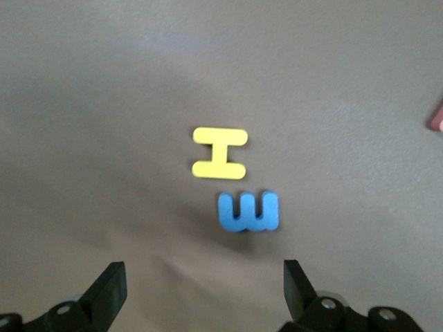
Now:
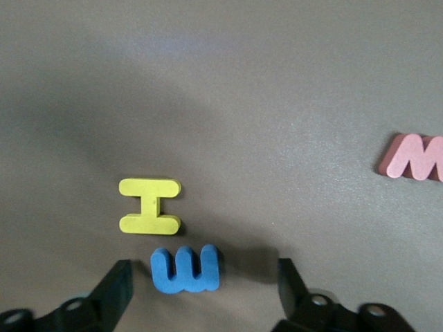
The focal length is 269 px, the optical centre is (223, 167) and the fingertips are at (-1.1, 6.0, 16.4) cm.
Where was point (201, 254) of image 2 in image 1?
[263, 198]
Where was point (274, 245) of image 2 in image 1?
[328, 193]
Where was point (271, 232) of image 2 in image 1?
[326, 180]
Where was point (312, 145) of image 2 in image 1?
[369, 101]
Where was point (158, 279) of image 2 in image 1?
[224, 219]
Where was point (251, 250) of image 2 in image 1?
[307, 195]
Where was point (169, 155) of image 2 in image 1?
[236, 109]
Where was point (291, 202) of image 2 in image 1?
[345, 153]
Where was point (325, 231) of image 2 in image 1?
[375, 181]
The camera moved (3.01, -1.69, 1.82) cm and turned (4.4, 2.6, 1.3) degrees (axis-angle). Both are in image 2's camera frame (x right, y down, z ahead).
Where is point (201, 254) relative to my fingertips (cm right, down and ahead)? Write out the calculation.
Match in image 1: (263, 198)
Lens distortion: small
With the camera's turn undone = (263, 198) rotated by (-4.4, -2.6, -1.3) degrees = (252, 218)
Parallax in x = 252 - 201 = 51 px
Pixels from centre = 252 - 223 = 29 px
Depth = (focal length * move right - pixels from centre * move ahead) / parallax = (269 * 3.01 - 29 * 1.82) / 51 = (809.69 - 52.78) / 51 = 756.91 / 51 = 14.8 cm
Right of the camera = (x - centre x) * depth / focal length = (201 - 223) * 14.8 / 269 = -1.2 cm
Down from the camera = (y - centre y) * depth / focal length = (254 - 167) * 14.8 / 269 = 4.8 cm
From the fingertips = (right, down, depth) - fingertips = (-1.2, 4.8, 14.8) - (-1.1, 6.0, 16.4) = (-0.1, -1.2, -1.6) cm
Is that point where the fingertips would close? maybe
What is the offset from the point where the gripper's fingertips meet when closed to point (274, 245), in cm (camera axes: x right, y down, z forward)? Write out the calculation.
Match in image 1: (328, 193)
Lens distortion: small
With the camera's turn undone = (328, 193) rotated by (-4.4, -2.6, -1.3) degrees = (316, 211)
Parallax in x = 316 - 274 = 42 px
Pixels from centre = 316 - 223 = 93 px
Depth = (focal length * move right - pixels from centre * move ahead) / parallax = (269 * 3.01 - 93 * 1.82) / 42 = (809.69 - 169.26) / 42 = 640.43 / 42 = 15.2 cm
Right of the camera = (x - centre x) * depth / focal length = (274 - 223) * 15.2 / 269 = 2.9 cm
Down from the camera = (y - centre y) * depth / focal length = (245 - 167) * 15.2 / 269 = 4.4 cm
From the fingertips = (right, down, depth) - fingertips = (2.9, 4.4, 15.2) - (-1.1, 6.0, 16.4) = (4.0, -1.6, -1.2) cm
Is that point where the fingertips would close? maybe
